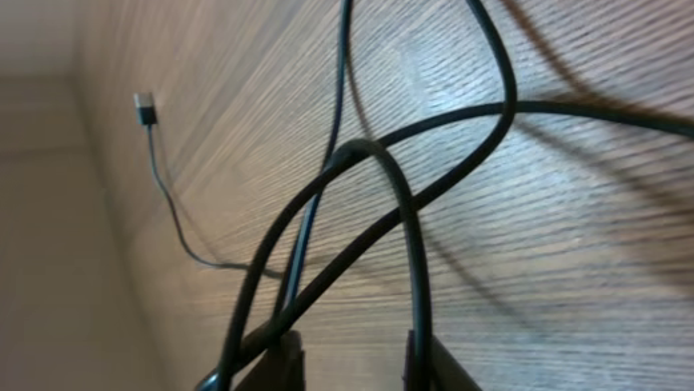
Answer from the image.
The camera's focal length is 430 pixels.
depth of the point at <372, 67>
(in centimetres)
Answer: 17.5 centimetres
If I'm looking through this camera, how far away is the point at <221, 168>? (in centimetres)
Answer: 31.0 centimetres
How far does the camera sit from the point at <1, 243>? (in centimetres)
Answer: 57.8 centimetres
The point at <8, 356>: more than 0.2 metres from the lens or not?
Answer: Yep
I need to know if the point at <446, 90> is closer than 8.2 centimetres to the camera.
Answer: Nope
